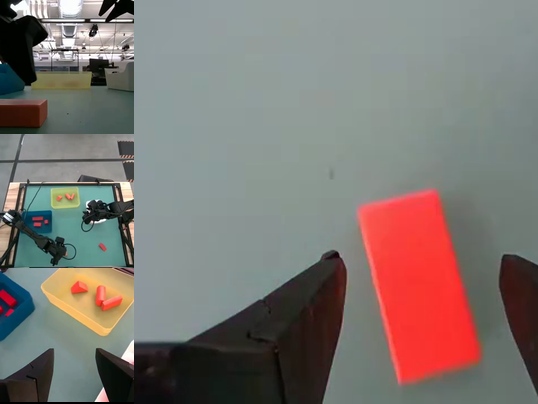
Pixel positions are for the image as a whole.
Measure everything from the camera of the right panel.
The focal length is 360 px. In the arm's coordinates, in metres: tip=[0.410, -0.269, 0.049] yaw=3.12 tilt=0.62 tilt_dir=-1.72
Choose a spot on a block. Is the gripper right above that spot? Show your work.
Block: at (419, 282)
Where the gripper would land: (417, 272)
Offset right in the image ≈ 0.000 m
Offset up in the image ≈ -0.003 m
Image right, in the arm's axes = (cos(yaw), sin(yaw)) = (cos(3.12), sin(3.12)) = (-1.000, 0.022)
Image up, in the arm's axes = (-sin(yaw), cos(yaw)) = (-0.022, -1.000)
Move = offset right × image right + offset up × image up = 0.000 × (-1.000, 0.022) + (-0.003) × (-0.022, -1.000) = (0.000, 0.003) m
Target = tip + move = (0.410, -0.269) + (0.000, 0.003) = (0.410, -0.266) m
Length of the move = √(0.000² + 0.003²) = 0.003 m
Lined up (within 0.02 m)? 0.003 < 0.02, so yes
